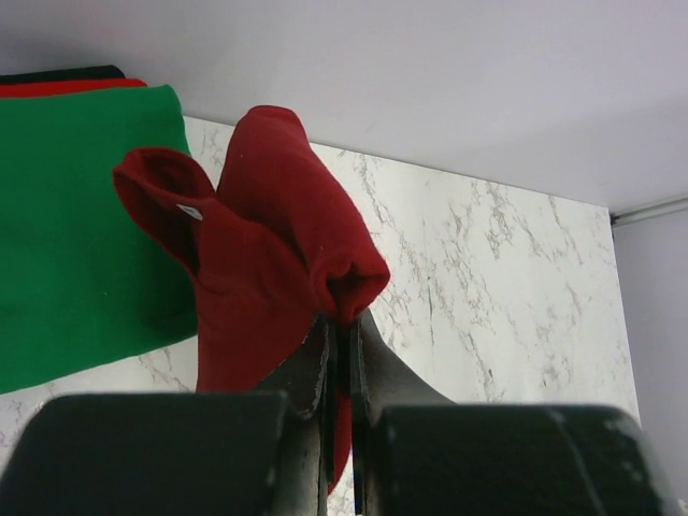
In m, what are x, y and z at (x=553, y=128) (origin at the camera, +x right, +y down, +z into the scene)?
(0.267, -0.172, 0.550)

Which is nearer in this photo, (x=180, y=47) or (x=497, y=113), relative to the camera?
(x=180, y=47)

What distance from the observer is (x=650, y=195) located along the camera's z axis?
0.824 meters

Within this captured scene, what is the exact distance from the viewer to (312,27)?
359mm

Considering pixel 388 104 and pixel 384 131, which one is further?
pixel 384 131

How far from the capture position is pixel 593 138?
0.577m

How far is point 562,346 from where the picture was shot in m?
0.743

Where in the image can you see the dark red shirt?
(269,247)

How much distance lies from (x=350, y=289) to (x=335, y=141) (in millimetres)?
470

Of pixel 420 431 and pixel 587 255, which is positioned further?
pixel 587 255

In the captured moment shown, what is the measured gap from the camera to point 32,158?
30.1 centimetres

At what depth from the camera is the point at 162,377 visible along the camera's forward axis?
42.4 centimetres

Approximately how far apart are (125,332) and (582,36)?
1.514 ft

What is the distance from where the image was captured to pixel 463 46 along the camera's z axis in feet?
1.276

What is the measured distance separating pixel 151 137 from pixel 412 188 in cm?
38.8

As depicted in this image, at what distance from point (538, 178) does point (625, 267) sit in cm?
38.0

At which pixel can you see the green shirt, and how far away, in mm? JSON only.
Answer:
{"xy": [74, 226], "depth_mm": 309}

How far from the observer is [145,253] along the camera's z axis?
1.074ft

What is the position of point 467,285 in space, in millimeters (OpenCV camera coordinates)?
(182, 40, 654)
